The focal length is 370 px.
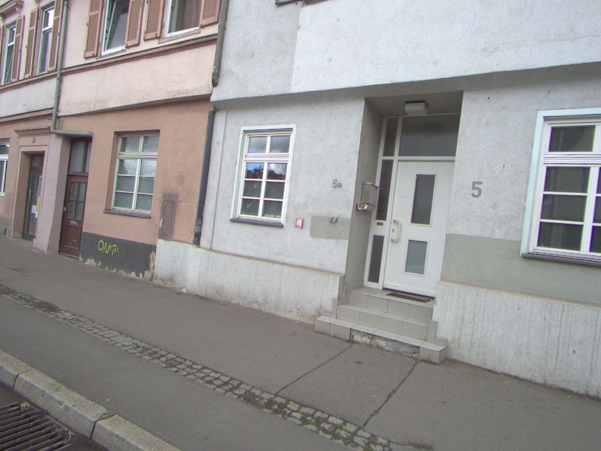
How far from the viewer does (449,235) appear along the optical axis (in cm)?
584

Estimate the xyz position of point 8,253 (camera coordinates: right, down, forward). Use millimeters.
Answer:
(-7106, 649, 8735)

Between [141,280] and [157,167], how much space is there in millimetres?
2329

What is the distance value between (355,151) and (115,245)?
19.1 ft

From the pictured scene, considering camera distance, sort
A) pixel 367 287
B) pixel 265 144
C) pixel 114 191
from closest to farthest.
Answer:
pixel 367 287
pixel 265 144
pixel 114 191

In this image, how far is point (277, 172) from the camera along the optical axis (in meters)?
6.78

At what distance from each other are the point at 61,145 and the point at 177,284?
553 cm

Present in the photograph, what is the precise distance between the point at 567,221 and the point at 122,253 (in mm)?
8014

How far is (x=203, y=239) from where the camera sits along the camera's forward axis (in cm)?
710

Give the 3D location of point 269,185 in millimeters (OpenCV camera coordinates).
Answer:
(-577, -703, 6834)

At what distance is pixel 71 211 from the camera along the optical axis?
973cm

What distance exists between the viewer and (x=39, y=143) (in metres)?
10.2

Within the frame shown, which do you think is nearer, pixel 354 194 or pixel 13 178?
pixel 354 194

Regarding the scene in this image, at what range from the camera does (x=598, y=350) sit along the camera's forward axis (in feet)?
13.1

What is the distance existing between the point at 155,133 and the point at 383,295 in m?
5.84

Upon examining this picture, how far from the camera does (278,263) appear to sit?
20.3ft

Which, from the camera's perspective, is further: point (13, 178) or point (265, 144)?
point (13, 178)

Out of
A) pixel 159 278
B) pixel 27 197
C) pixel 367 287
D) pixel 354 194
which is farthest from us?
pixel 27 197

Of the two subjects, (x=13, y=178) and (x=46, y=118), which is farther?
(x=13, y=178)

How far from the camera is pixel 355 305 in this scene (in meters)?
5.63

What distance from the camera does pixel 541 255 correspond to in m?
4.50

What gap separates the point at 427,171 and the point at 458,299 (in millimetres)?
2217

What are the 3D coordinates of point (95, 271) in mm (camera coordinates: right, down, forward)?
(-4562, 991, 8076)
